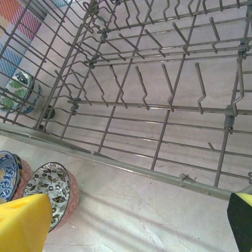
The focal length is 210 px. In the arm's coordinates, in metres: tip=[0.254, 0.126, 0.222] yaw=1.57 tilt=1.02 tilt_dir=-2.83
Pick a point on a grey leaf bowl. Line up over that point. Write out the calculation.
Grey leaf bowl: at (50, 189)
Going straight down, the gripper lands at: (214, 223)
Offset right in the picture ≈ -0.278 m
Offset up in the picture ≈ 0.066 m
Picture right, in the arm's axes = (cos(yaw), sin(yaw)) = (cos(1.57), sin(1.57)) = (0.001, 1.000)
Picture up, in the arm's axes = (-sin(yaw), cos(yaw)) = (-1.000, 0.001)
Move = offset right × picture right + offset up × picture up = -0.278 × (0.001, 1.000) + 0.066 × (-1.000, 0.001) = (-0.066, -0.278) m
Target = tip + move = (0.254, 0.126) + (-0.066, -0.278) = (0.188, -0.152) m
Length of the move = √((-0.066)² + (-0.278)²) = 0.286 m
Lined up before moving (within 0.02 m)? 0.286 ≥ 0.02, so no
